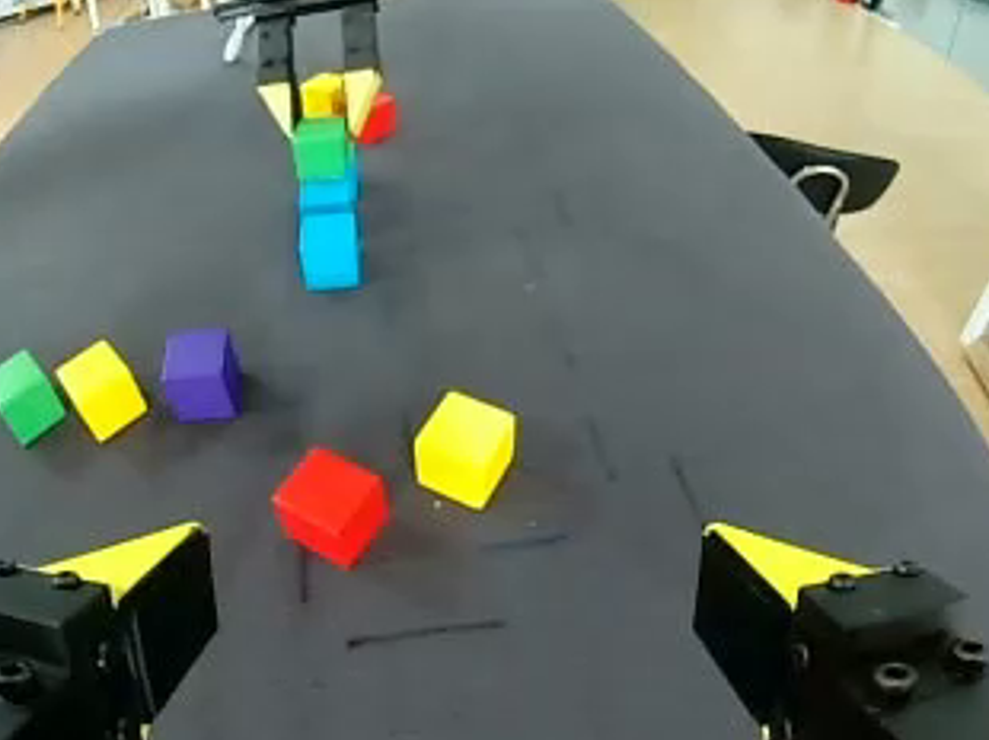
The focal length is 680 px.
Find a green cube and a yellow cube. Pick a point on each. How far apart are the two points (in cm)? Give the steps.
Green cube: at (23, 393), depth ≈ 26.6 cm
Yellow cube: at (470, 435), depth ≈ 25.9 cm
Difference in the image plane ≈ 21.4 cm
Depth difference = 26.6 − 25.9 = 0.7 cm
Straight-line distance = √(difference in the image plane² + depth difference²) = √(21.4² + 0.7²) = 21.4 cm
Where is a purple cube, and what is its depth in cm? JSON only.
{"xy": [199, 368], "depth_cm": 28.1}
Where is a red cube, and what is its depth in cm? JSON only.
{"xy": [336, 499], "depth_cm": 23.6}
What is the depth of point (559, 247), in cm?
39.8
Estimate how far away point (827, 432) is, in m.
0.29
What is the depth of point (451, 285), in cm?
37.1
